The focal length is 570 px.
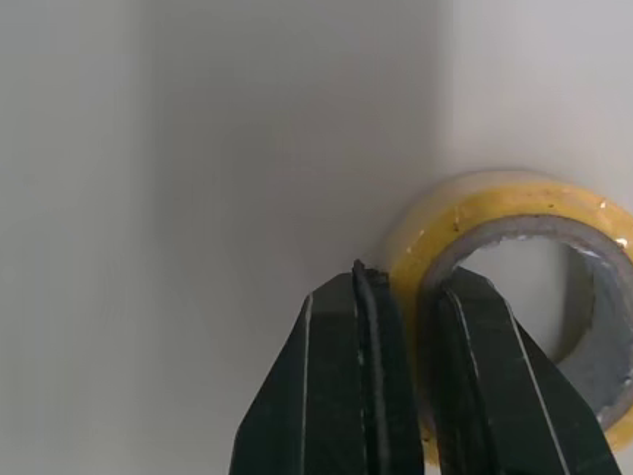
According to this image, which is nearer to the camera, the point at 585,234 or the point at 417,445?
the point at 417,445

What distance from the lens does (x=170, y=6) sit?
0.09 meters

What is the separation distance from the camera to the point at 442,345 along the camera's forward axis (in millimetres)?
77

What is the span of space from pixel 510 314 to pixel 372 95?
0.136 feet

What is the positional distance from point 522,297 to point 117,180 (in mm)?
72

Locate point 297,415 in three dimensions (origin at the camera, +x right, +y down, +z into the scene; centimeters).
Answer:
(-0.2, 1.9, 6.2)

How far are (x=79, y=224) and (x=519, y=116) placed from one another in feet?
0.25

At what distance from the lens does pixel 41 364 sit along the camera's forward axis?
4.07 inches

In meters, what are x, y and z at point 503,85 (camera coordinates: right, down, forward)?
(0.031, -0.025, 0.093)

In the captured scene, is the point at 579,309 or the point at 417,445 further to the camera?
the point at 579,309

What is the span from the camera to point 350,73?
0.09 metres

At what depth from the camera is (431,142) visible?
0.10 meters

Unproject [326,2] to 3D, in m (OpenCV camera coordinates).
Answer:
(0.001, -0.038, 0.091)

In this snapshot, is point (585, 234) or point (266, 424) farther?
point (585, 234)

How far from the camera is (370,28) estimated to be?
0.09 metres

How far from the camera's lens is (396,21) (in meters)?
0.09

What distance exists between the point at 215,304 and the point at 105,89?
1.55 inches

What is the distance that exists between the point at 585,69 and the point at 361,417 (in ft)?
0.23

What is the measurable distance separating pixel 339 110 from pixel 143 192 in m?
0.04

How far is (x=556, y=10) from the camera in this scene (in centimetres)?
9.0

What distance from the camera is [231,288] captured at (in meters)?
0.10
